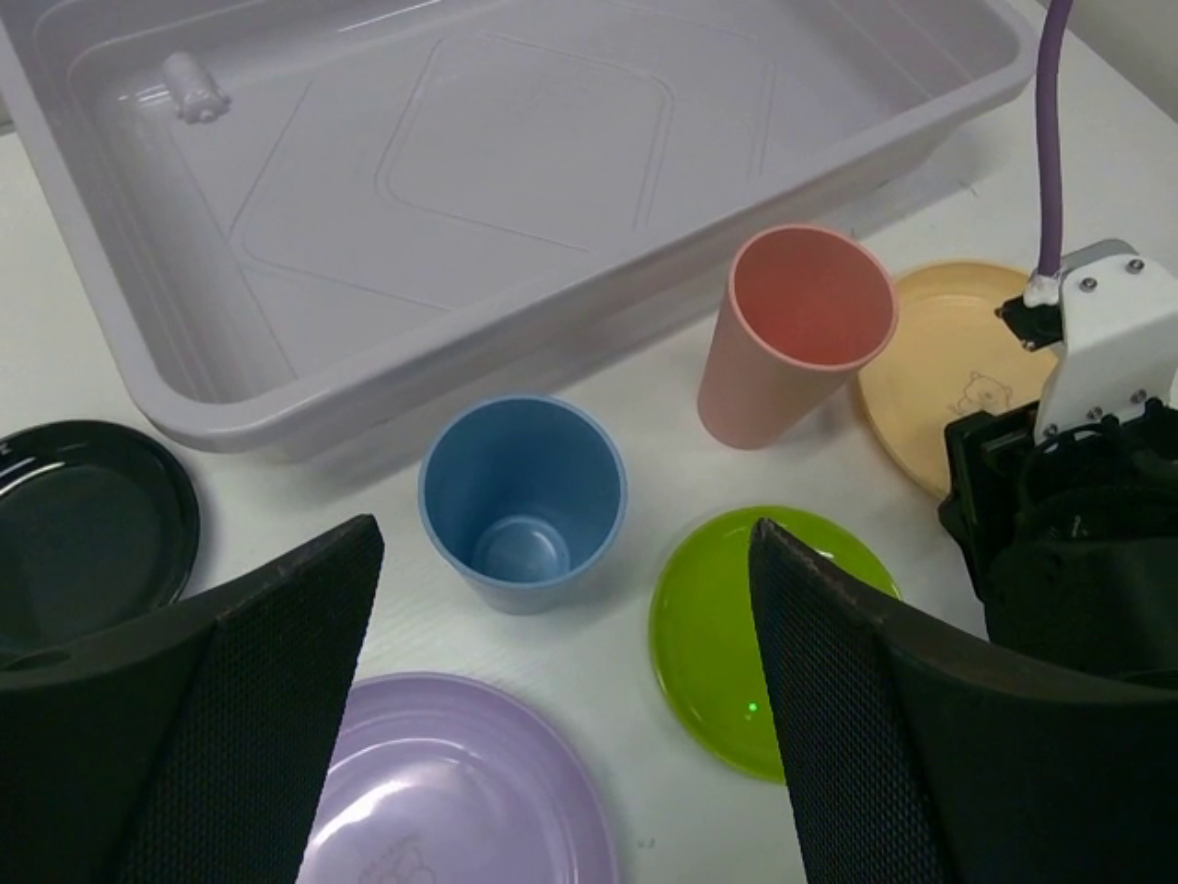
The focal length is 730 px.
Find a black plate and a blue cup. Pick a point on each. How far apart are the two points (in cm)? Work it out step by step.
Black plate: pixel (83, 535), depth ~ 39.4 cm
Blue cup: pixel (519, 500), depth ~ 41.0 cm
Difference in the image plane ~ 24.0 cm
Depth difference = 41.0 - 39.4 = 1.6 cm
Total distance = sqrt(difference in the image plane**2 + depth difference**2) = sqrt(24.0**2 + 1.6**2) = 24.1 cm
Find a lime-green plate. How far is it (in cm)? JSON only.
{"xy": [737, 636], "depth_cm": 41.0}
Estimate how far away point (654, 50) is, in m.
0.596
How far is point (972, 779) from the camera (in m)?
0.060
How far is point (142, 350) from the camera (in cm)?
32.7
